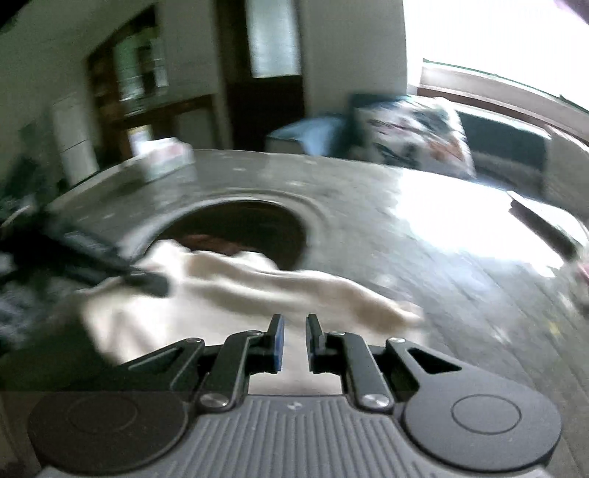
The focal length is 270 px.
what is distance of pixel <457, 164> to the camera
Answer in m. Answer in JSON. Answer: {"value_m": 1.22}
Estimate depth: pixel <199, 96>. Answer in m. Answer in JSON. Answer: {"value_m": 2.25}
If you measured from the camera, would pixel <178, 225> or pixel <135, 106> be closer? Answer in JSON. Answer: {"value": "pixel <178, 225>"}
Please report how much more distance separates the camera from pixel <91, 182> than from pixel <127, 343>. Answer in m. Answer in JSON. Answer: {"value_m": 3.00}
